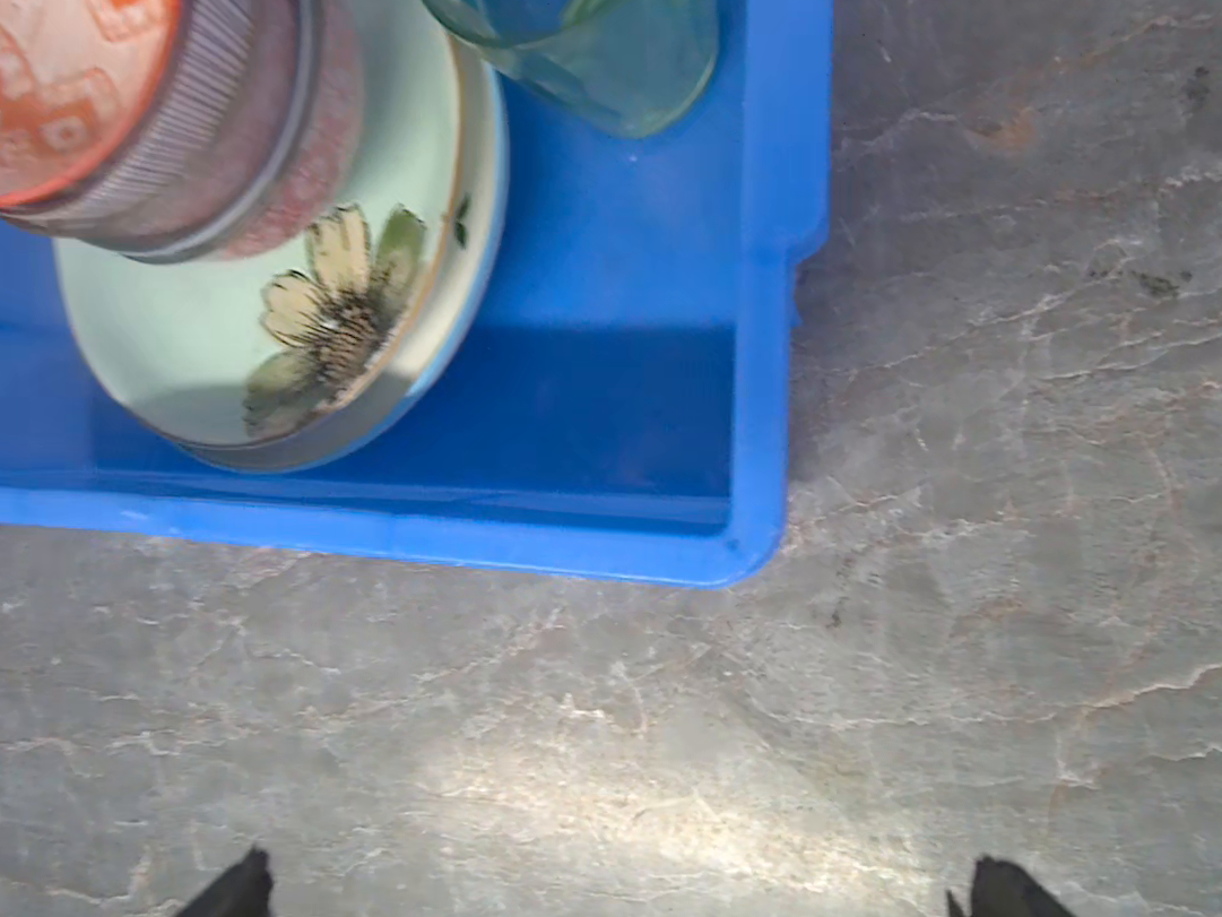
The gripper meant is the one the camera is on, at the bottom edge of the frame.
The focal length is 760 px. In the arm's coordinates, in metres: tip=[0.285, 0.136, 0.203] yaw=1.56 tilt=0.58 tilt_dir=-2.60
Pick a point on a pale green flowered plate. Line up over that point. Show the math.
Pale green flowered plate: at (332, 313)
Spot straight below the gripper: (785, 629)
Offset right in the image ≈ -0.163 m
Offset up in the image ≈ 0.110 m
Image right, in the arm's axes = (cos(yaw), sin(yaw)) = (cos(1.56), sin(1.56)) = (0.011, 1.000)
Image up, in the arm's axes = (-sin(yaw), cos(yaw)) = (-1.000, 0.011)
Move = offset right × image right + offset up × image up = -0.163 × (0.011, 1.000) + 0.110 × (-1.000, 0.011) = (-0.112, -0.162) m
New position = tip + move = (0.285, 0.136) + (-0.112, -0.162) = (0.173, -0.026) m
Length of the move = √((-0.112)² + (-0.162)²) = 0.197 m
Lined up already (within 0.02 m)? 0.197 ≥ 0.02, so no
